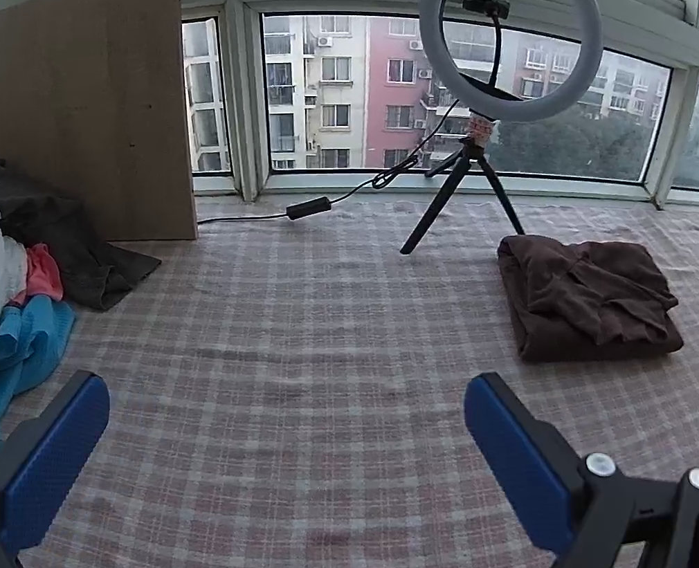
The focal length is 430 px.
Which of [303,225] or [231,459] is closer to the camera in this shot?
[231,459]

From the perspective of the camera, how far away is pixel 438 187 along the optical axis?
73.0 cm

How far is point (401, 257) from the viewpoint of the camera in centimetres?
58.8

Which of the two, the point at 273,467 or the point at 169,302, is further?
the point at 169,302

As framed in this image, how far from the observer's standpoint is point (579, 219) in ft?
2.289

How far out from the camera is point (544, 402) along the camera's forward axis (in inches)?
16.11

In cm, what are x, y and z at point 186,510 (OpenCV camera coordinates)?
(-12.9, 19.5, 30.4)

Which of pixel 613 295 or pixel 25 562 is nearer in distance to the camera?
pixel 25 562

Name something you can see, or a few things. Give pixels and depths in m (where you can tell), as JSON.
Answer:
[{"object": "brown garment", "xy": [588, 298], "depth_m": 0.476}, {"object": "ring light", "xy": [509, 32]}]

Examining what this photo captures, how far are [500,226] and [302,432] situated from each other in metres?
0.465

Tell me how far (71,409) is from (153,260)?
0.504 m

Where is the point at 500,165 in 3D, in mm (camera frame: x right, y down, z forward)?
(296, -219, 761)

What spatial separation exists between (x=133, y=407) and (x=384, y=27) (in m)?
0.630

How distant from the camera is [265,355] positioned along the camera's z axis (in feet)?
1.459

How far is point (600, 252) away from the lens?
0.542 metres

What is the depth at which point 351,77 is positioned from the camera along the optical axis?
634 mm

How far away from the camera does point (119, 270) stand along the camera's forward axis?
51.5cm

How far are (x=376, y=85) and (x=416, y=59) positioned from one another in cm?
8.1
